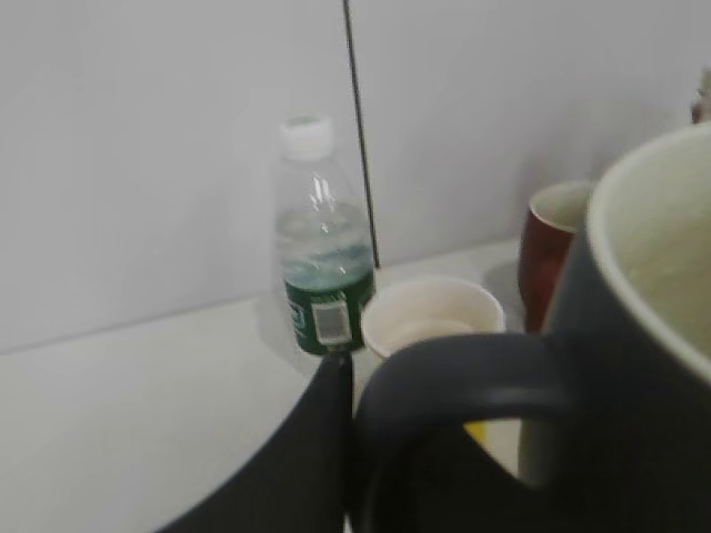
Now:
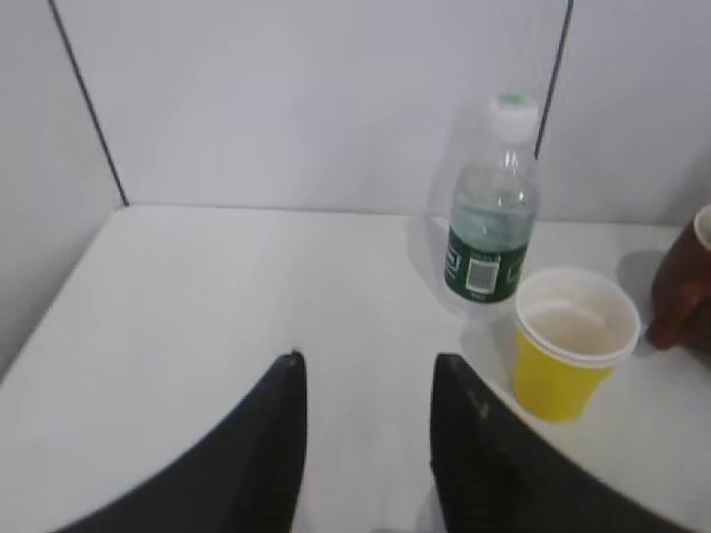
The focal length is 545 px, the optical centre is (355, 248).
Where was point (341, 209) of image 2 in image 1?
[177, 310]
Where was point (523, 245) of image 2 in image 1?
[367, 275]
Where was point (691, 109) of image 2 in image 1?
[492, 116]
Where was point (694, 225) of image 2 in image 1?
[532, 210]
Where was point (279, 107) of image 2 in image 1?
[65, 208]
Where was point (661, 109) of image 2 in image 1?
[465, 122]
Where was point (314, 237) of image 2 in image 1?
[146, 348]
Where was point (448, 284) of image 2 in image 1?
[302, 348]
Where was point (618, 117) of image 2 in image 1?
[429, 139]
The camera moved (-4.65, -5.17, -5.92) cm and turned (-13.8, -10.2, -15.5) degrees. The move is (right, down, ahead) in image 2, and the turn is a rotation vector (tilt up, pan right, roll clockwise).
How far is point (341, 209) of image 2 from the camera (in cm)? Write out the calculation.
Same point in image 1: (177, 310)
Lens distortion: small
Corrected for the turn = (177, 310) rotated by (13.8, 10.2, 15.5) degrees = (285, 144)
Shift in y = 144 − 209 = -65 px
Pixels from centre = 144 − 248 = -104 px
Depth = (focal length × move down − pixels from centre × move ahead) / shift = (545 × (-5.17) − (-104) × (-5.92)) / (-65) = (-2817.65 − 615.68) / (-65) = -3433.33 / (-65) = 52.8 cm
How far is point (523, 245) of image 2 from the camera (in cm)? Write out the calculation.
Same point in image 1: (367, 275)
Lens distortion: small
Corrected for the turn = (367, 275) rotated by (13.8, 10.2, 15.5) degrees = (476, 159)
Shift in y = 159 − 245 = -86 px
Pixels from centre = 159 − 248 = -89 px
Depth = (focal length × move down − pixels from centre × move ahead) / shift = (545 × (-5.17) − (-89) × (-5.92)) / (-86) = (-2817.65 − 526.88) / (-86) = -3344.53 / (-86) = 38.9 cm
